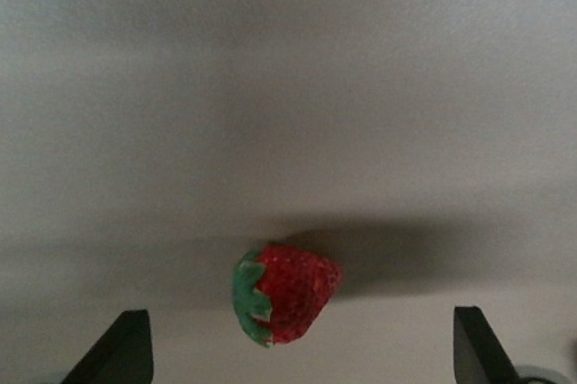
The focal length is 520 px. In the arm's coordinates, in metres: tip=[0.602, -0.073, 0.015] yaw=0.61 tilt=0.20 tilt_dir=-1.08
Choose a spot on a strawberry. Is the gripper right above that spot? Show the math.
Strawberry: at (285, 283)
Where the gripper would land: (303, 313)
Offset right in the image ≈ -0.006 m
Offset up in the image ≈ 0.009 m
Image right, in the arm's axes = (cos(yaw), sin(yaw)) = (cos(0.61), sin(0.61)) = (0.820, 0.573)
Image up, in the arm's axes = (-sin(yaw), cos(yaw)) = (-0.573, 0.820)
Move = offset right · image right + offset up · image up = -0.006 · (0.820, 0.573) + 0.009 · (-0.573, 0.820) = (-0.010, 0.004) m
Target = tip + move = (0.602, -0.073) + (-0.010, 0.004) = (0.592, -0.069) m
Length of the move = √((-0.010)² + 0.004²) = 0.011 m
Lined up (within 0.02 m)? 0.011 < 0.02, so yes
